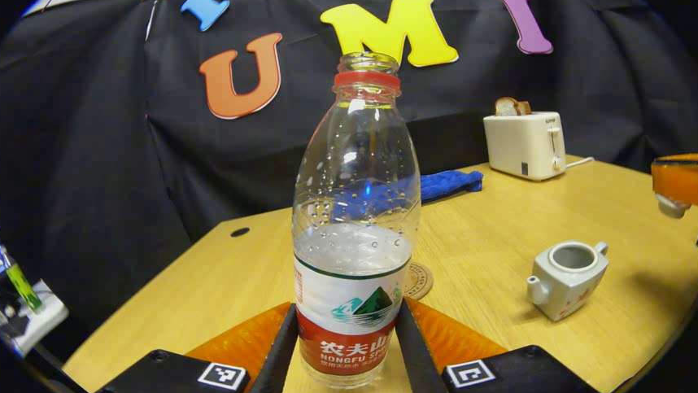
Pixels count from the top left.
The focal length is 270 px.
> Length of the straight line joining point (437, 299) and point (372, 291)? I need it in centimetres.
Just about 17.5cm.
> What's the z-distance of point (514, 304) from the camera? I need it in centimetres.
Its depth is about 19.1cm.
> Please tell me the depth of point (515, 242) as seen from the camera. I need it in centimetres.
29.0cm or so.
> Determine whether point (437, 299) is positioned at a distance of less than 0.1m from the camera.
no
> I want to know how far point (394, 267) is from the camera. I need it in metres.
Around 0.109m.
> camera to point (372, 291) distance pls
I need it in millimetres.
Roughly 106mm.
